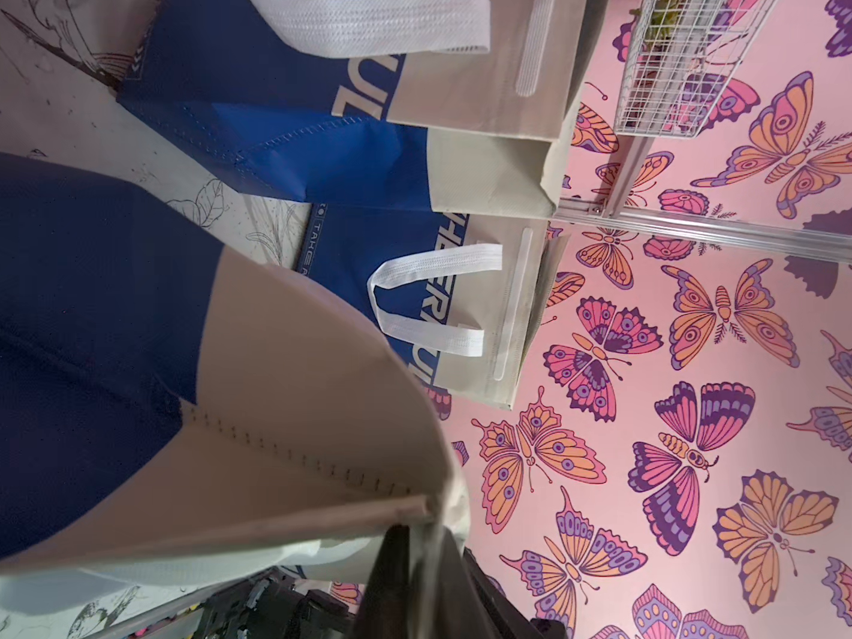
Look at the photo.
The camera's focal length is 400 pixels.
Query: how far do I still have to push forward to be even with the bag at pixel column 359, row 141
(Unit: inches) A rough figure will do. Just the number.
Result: 9
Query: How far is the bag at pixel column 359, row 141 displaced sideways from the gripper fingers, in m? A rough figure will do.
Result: left: 0.04
